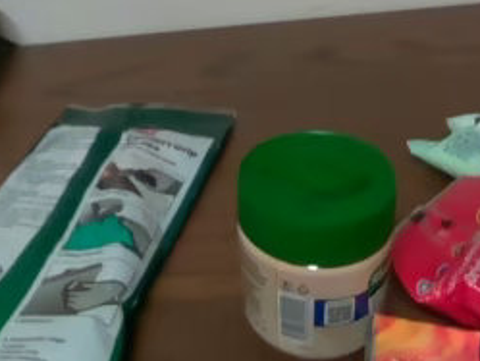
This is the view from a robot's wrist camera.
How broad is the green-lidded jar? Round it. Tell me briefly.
To grasp the green-lidded jar, the gripper must open about 6 centimeters.
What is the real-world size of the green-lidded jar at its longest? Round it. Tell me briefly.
At full length, the green-lidded jar measures close to 10 centimeters.
